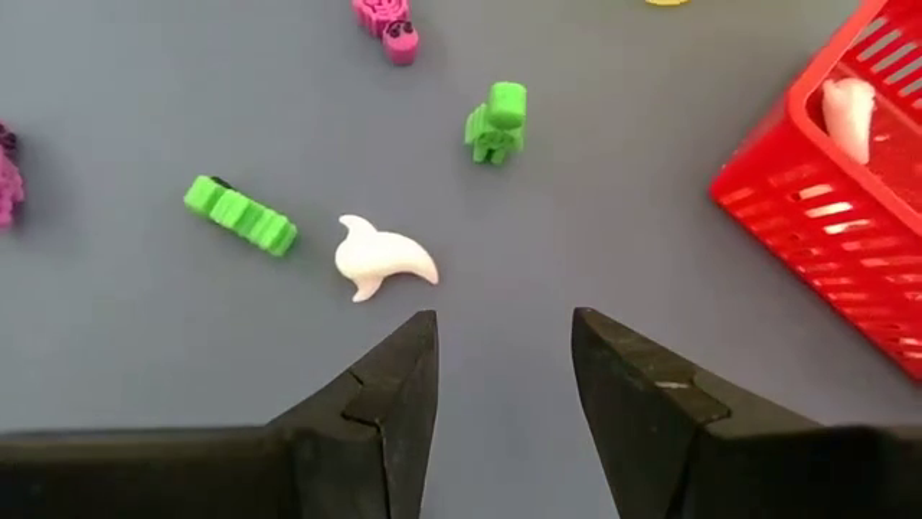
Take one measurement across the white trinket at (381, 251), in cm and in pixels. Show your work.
Real size ≈ 2.6 cm
Endpoints: (334, 262), (417, 243)
Size in pixels = sqrt((417 - 334)^2 + (262 - 243)^2) = 85 px
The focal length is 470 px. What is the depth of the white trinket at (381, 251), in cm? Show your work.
Depth = focal length * real size / size in pixels = 470 * 2.6 / 85 = 14.4 cm
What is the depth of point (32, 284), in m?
0.137
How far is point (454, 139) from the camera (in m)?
0.164
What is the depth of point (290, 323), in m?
0.144
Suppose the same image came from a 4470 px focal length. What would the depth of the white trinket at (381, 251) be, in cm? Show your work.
Depth = focal length * real size / size in pixels = 4470 * 2.6 / 85 = 136.7 cm
